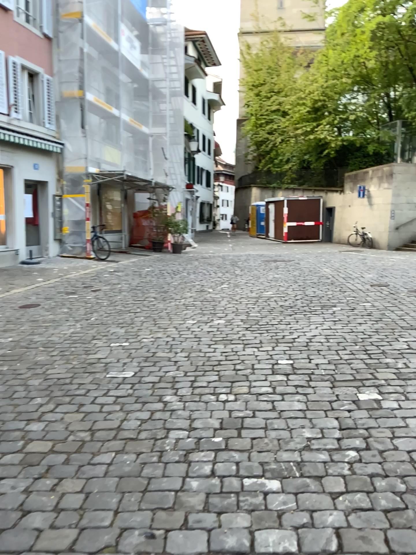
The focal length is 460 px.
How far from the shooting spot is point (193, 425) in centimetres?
287

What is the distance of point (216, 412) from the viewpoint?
9.98 feet

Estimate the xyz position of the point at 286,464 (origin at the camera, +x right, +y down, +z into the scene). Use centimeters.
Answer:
(40, 98, 239)

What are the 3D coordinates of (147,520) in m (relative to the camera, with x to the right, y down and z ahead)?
(-0.27, 1.07, 2.00)

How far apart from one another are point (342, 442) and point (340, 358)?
1484 millimetres

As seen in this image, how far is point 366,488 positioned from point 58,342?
11.6 ft

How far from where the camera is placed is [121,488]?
7.40 ft

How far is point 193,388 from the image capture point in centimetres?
347

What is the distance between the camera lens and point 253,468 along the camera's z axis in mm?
2361

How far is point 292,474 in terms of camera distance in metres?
2.29

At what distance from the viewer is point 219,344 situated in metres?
4.59

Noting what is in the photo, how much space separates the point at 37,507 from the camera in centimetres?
215

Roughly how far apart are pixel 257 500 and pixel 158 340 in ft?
9.31

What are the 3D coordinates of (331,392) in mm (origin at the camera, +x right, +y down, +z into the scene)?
(872, 828, 3262)

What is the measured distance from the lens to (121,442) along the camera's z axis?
2699 millimetres

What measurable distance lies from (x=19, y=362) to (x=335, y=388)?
283 centimetres

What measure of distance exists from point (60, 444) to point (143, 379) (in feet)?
3.49
